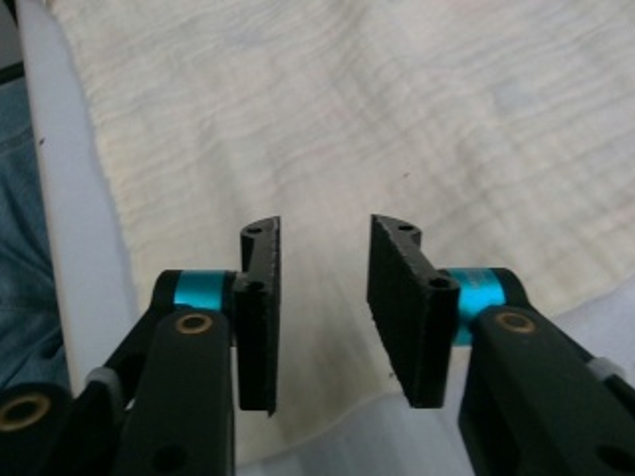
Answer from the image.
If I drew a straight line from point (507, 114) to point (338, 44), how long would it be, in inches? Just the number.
3.0
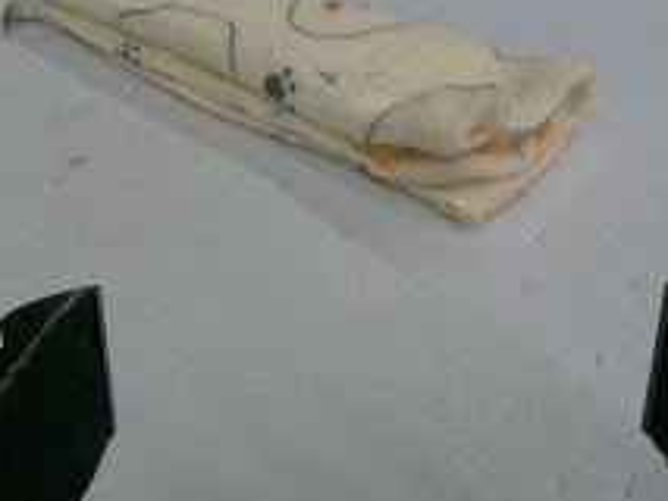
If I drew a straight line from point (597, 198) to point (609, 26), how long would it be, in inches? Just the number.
3.6
